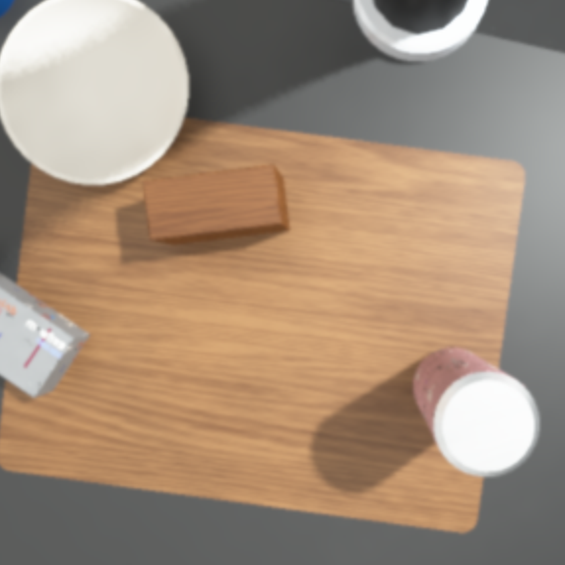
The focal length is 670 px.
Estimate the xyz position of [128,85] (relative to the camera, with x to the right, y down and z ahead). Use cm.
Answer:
(-10.4, -13.5, 47.9)

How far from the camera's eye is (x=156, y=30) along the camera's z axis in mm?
458

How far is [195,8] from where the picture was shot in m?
0.479

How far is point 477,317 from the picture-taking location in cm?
45.6

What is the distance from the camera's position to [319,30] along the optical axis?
1.539 feet

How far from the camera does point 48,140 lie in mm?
476

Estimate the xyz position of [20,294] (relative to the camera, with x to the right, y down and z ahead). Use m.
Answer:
(-0.176, 0.008, 0.477)

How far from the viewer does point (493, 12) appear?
1.366m

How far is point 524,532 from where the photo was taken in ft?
1.488

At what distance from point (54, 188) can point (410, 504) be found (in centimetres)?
33.2

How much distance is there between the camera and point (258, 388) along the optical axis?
473mm
